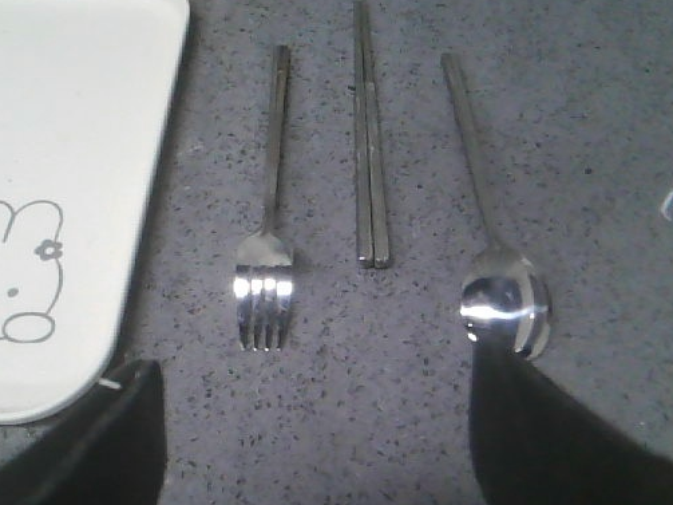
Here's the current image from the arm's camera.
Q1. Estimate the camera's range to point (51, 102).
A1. Its depth is about 33.5 cm.

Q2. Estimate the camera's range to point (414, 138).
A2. Its depth is about 33.1 cm.

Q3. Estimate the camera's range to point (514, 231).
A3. Its depth is about 30.2 cm.

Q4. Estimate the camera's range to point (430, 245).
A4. Its depth is about 29.6 cm.

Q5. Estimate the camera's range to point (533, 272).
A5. Its depth is about 28.7 cm.

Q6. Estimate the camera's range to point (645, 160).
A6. Its depth is about 32.7 cm.

